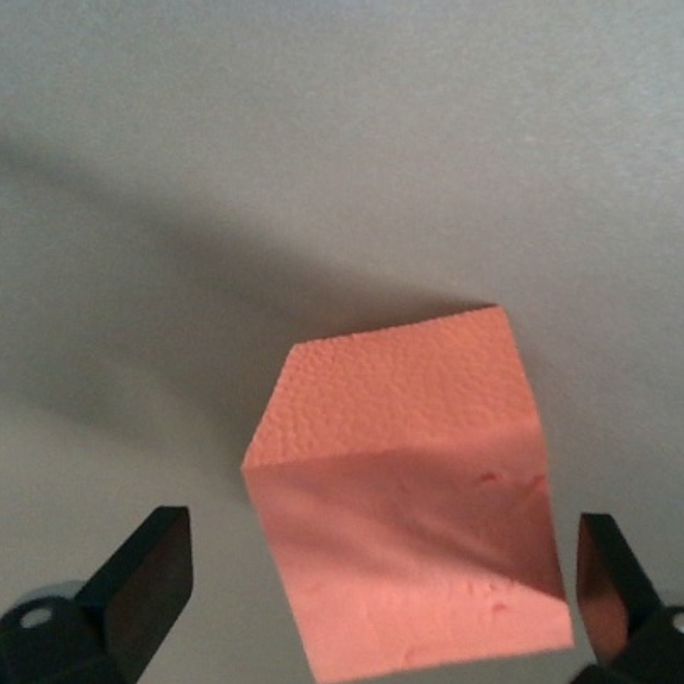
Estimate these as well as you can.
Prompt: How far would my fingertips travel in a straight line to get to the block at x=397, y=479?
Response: About 48 millimeters.

